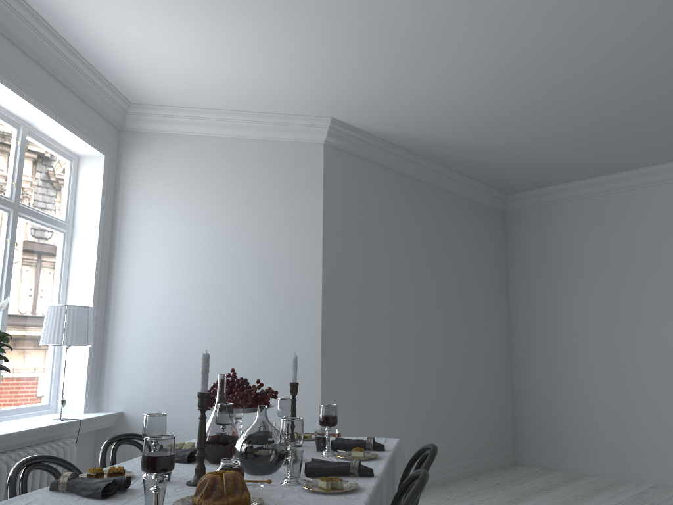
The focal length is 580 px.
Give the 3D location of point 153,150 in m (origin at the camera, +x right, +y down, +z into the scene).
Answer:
(-1.57, -0.87, 4.99)

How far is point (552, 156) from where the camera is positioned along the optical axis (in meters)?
6.10

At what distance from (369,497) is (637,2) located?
3.27m

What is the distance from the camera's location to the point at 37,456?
209cm

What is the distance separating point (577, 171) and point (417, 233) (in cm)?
205

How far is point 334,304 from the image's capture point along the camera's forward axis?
510 cm

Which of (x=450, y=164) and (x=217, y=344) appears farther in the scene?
(x=450, y=164)

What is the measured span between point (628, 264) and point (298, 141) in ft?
13.1

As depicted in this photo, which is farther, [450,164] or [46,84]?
[450,164]

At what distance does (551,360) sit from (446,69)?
4.17m

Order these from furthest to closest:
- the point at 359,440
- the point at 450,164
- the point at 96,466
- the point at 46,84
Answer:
the point at 450,164 → the point at 96,466 → the point at 46,84 → the point at 359,440

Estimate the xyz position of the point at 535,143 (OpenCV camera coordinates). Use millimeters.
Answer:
(1955, -1069, 5730)

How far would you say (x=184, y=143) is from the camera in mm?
5040

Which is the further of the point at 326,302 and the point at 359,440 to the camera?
the point at 326,302

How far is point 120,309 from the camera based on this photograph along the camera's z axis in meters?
4.72

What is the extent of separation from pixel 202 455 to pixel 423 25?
9.62 feet

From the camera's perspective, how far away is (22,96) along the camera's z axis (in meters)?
3.70

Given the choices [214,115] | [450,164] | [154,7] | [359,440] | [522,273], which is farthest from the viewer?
[522,273]

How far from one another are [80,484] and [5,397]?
8.48 ft

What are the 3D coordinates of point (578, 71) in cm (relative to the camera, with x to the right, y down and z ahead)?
(178, -133, 429)

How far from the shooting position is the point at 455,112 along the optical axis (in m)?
5.01

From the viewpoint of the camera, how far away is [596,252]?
679cm

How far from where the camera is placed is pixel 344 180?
539 cm
